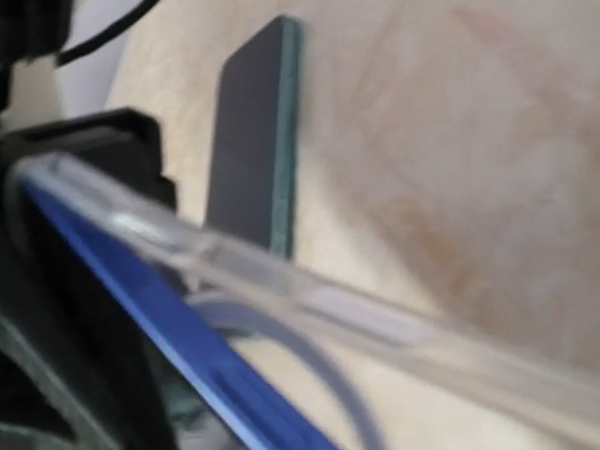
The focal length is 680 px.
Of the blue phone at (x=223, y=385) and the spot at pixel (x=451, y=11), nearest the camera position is the blue phone at (x=223, y=385).
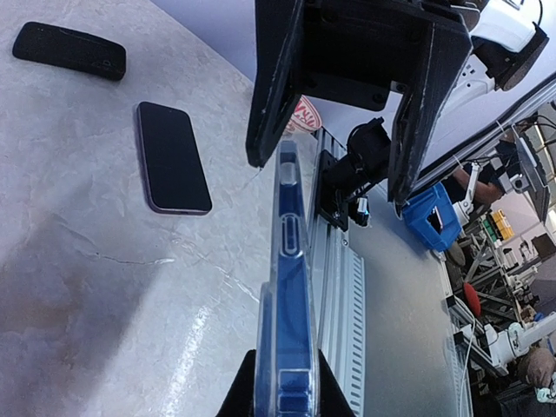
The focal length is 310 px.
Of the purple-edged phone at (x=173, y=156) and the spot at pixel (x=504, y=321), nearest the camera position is the purple-edged phone at (x=173, y=156).
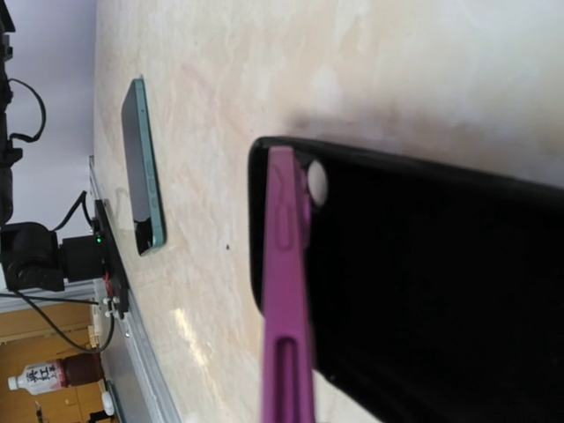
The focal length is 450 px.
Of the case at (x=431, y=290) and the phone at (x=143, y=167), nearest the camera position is the case.
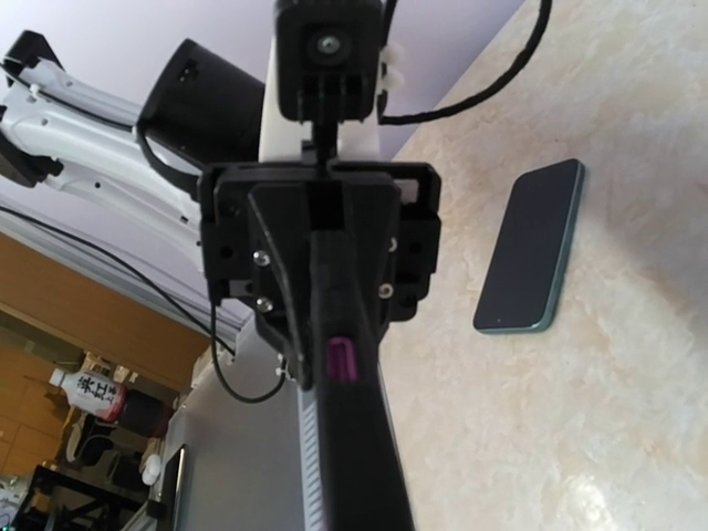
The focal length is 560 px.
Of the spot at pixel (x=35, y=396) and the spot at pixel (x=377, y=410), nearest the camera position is the spot at pixel (x=377, y=410).
